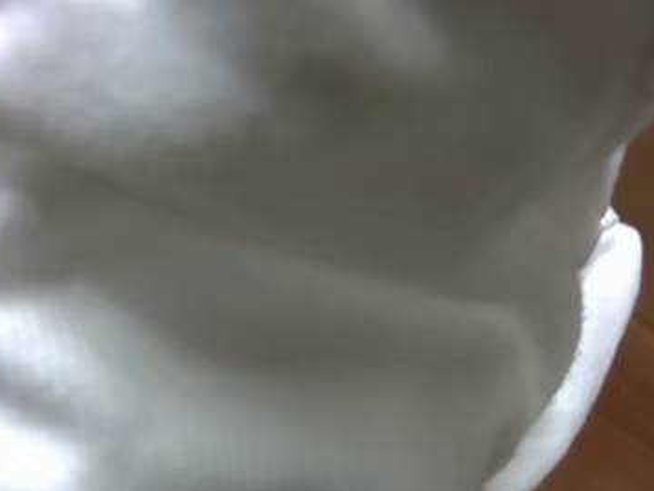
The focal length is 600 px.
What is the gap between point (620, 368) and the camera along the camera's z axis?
0.464m

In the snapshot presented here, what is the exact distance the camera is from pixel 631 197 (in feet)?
1.375

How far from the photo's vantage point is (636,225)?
0.432 meters

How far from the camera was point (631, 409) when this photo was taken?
1.466 ft

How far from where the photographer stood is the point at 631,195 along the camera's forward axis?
0.418 meters

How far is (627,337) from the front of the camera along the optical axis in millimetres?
481
